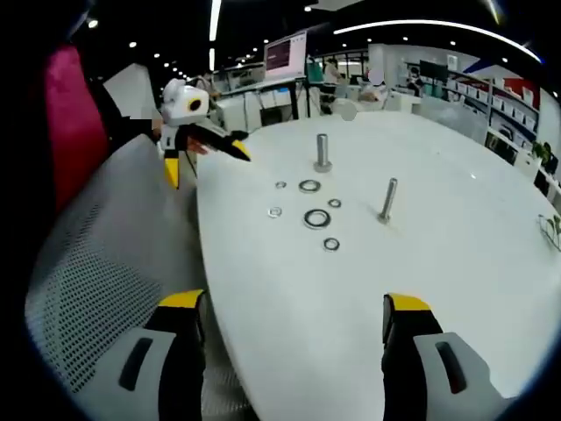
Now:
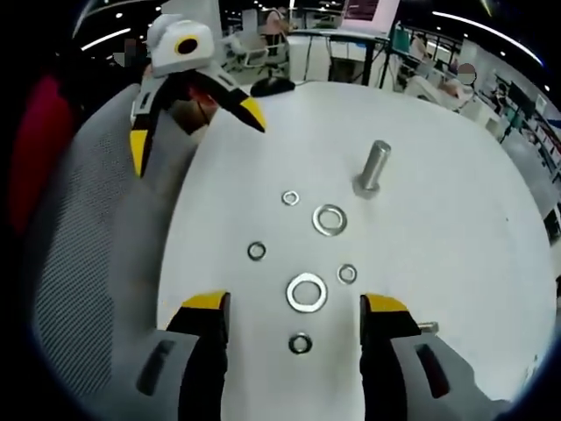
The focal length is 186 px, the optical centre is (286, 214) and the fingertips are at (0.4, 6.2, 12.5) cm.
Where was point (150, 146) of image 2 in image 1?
[179, 171]
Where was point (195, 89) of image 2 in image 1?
[192, 139]
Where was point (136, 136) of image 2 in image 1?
[170, 162]
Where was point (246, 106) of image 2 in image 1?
[236, 146]
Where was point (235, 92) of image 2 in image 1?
[226, 138]
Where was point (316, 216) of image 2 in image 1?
[300, 187]
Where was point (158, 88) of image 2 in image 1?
[175, 134]
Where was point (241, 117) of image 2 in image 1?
[233, 154]
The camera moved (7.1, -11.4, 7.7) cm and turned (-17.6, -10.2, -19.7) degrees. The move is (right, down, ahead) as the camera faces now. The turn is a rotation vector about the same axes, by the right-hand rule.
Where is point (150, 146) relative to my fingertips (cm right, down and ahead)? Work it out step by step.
In image 1: (179, 171)
Lens distortion: too large to triangulate
Estimated depth ≈ 14.9 cm
Right of the camera ≈ -14.6 cm
Down from the camera ≈ -7.3 cm
From the fingertips = (right, down, depth) - fingertips = (-14.6, -7.3, 14.9) - (0.4, 6.2, 12.5) = (-15.0, -13.5, 2.4) cm
Between the fingers? no
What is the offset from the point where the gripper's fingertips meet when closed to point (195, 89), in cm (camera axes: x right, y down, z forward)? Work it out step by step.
In image 1: (192, 139)
Lens distortion: too large to triangulate
Estimated depth ≈ 18.4 cm
Right of the camera ≈ -12.3 cm
Down from the camera ≈ -16.8 cm
From the fingertips = (right, down, depth) - fingertips = (-12.3, -16.8, 18.4) - (0.4, 6.2, 12.5) = (-12.7, -23.0, 5.9) cm
Between the fingers? no
